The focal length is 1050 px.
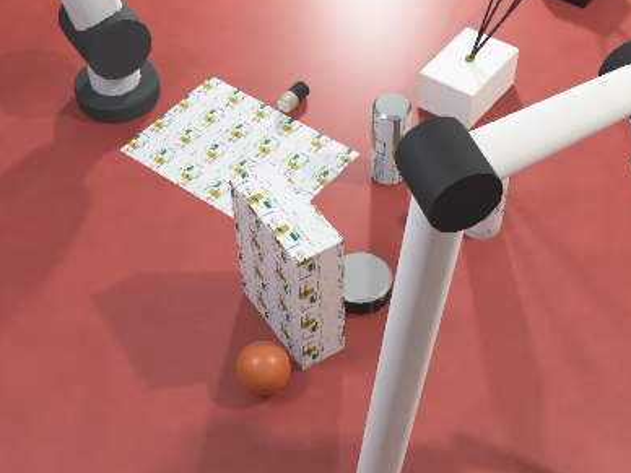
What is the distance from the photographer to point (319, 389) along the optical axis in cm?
130.4

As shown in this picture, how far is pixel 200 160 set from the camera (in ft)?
5.163

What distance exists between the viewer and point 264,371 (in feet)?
4.111

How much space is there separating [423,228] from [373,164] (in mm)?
798

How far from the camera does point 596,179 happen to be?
1.526m

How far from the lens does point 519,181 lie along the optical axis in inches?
60.15

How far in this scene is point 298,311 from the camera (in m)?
1.233

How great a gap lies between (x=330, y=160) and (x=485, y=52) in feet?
0.937

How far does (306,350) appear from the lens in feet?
4.249

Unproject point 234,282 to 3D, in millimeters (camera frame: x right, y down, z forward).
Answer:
(-109, 62, 1419)

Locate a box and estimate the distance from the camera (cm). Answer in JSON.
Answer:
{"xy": [290, 262], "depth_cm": 118.0}

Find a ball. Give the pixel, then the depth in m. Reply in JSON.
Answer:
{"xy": [262, 368], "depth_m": 1.253}

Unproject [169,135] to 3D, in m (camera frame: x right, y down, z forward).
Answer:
(-0.223, -0.154, 1.610)

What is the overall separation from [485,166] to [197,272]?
2.634 ft

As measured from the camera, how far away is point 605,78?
871mm
